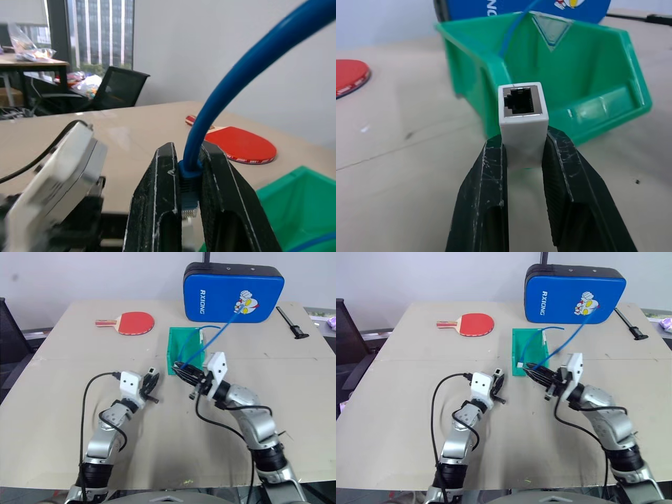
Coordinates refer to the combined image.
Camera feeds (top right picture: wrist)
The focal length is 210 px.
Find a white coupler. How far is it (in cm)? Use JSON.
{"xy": [522, 122], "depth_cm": 7.6}
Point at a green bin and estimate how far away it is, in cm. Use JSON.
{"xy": [588, 68], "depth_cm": 18.5}
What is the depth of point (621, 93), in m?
0.147
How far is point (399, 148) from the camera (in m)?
0.177
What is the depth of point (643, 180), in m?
0.133
